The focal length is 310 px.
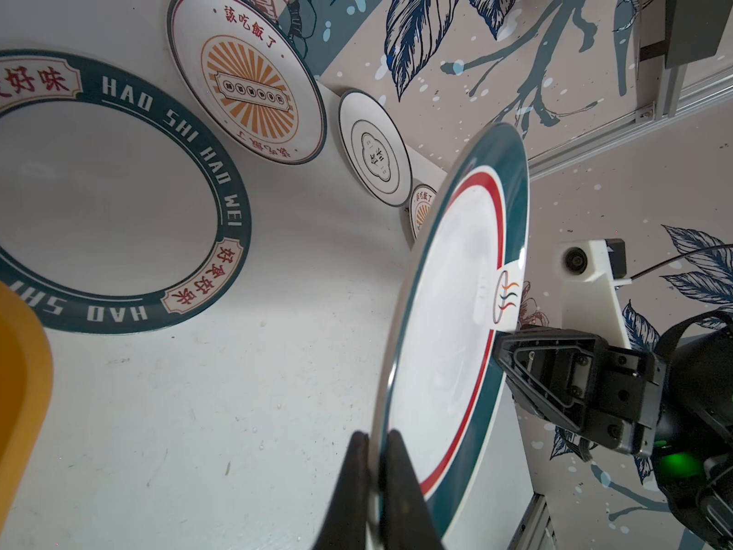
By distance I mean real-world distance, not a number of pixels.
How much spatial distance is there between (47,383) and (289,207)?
0.796 ft

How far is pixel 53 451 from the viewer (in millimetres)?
176

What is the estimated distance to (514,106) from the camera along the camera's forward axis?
1.907ft

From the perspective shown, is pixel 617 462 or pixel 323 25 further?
pixel 617 462

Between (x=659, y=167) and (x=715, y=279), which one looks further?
(x=659, y=167)

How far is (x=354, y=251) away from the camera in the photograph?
1.332 ft

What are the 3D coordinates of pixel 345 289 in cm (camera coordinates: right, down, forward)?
(-2.5, 1.7, 37.7)

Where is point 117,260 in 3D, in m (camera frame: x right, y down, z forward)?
(-0.167, -0.009, 0.212)

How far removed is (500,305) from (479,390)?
5.2 centimetres

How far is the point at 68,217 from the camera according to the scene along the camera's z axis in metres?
0.20

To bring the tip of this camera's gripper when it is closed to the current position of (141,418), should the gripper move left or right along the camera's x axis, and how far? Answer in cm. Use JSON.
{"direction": "left", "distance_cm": 14.8}

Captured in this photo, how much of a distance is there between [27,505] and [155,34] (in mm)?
326

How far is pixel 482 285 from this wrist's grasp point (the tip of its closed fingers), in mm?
120

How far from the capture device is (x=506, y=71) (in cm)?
50.0

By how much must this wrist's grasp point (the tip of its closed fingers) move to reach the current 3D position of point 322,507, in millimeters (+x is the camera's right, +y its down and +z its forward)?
(-42, 151, 195)

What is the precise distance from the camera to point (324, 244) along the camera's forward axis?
1.207 feet

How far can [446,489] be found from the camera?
156 millimetres

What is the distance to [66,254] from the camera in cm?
19.3

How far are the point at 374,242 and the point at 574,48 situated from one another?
435mm

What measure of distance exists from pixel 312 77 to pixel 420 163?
301mm

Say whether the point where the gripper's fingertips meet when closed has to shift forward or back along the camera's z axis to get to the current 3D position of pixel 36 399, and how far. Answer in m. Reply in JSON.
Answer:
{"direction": "forward", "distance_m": 0.032}

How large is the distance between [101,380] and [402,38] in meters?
0.48

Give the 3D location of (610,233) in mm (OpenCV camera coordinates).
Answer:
(540, -85, 663)

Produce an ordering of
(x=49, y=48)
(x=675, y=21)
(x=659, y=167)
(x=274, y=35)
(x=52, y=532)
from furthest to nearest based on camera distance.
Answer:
(x=659, y=167)
(x=274, y=35)
(x=675, y=21)
(x=49, y=48)
(x=52, y=532)

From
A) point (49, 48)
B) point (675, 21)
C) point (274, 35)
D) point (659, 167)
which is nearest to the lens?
point (49, 48)

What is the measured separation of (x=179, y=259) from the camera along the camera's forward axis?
0.24 m
